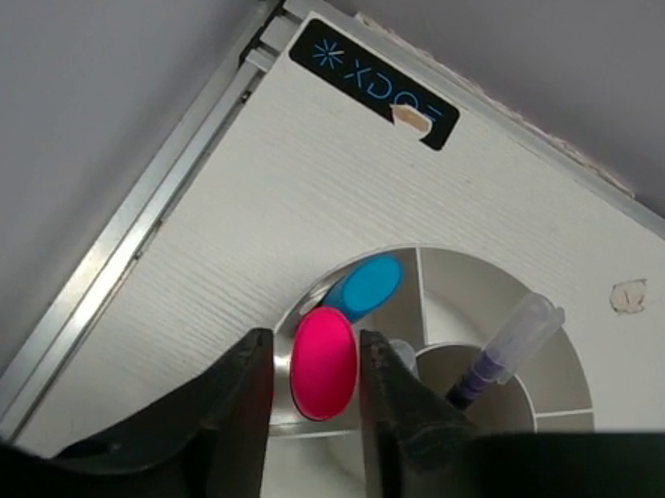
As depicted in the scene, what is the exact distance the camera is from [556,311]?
0.186m

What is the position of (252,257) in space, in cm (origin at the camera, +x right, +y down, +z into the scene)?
(-4.4, 0.5, 32.8)

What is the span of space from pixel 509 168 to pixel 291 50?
15.5 cm

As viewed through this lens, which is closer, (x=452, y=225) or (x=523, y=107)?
(x=452, y=225)

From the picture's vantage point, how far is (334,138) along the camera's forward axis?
35.7 centimetres

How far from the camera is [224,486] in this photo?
0.306 ft

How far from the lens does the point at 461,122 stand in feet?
1.246

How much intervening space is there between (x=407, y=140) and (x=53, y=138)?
0.668ft

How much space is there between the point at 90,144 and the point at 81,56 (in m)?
0.063

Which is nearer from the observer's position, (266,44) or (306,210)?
(306,210)

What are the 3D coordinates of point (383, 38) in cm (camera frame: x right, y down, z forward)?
(3.4, -14.1, 40.1)

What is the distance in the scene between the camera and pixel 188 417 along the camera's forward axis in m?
0.087

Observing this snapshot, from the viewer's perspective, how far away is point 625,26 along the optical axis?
31.5 centimetres

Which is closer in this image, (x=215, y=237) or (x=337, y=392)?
(x=337, y=392)

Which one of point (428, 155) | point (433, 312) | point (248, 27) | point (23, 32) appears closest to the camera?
point (23, 32)

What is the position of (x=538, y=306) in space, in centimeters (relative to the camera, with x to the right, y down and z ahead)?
(6.6, 1.8, 18.7)

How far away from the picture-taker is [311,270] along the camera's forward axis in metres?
0.334

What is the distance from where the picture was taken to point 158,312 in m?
0.310

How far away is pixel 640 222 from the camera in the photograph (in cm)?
40.7

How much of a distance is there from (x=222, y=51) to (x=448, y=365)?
259mm

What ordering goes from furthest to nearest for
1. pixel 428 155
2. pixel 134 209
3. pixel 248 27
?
pixel 248 27
pixel 428 155
pixel 134 209

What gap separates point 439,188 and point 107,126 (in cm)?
19.2

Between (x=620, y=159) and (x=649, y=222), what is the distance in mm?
50
